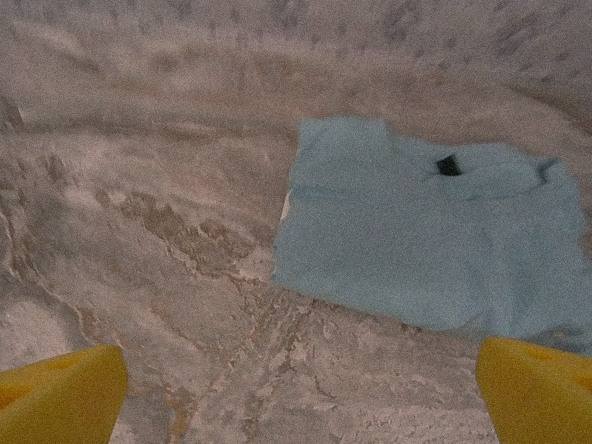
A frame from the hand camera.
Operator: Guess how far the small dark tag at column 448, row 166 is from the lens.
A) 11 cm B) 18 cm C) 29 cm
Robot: C
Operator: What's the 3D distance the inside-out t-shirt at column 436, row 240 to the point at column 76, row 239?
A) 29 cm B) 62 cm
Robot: A
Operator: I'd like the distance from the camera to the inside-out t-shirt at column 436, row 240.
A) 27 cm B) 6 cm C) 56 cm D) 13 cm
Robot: A
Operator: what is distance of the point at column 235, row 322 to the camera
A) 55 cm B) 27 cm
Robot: B
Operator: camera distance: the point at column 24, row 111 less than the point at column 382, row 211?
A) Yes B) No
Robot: B
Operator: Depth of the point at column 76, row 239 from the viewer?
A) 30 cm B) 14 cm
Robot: A
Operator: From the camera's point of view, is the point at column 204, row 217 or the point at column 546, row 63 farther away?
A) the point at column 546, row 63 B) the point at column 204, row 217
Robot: A
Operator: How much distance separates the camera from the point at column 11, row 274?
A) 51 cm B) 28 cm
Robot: B
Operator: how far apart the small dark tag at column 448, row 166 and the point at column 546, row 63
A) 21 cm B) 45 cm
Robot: A
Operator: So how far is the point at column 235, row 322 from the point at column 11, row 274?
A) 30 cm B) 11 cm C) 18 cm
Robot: C
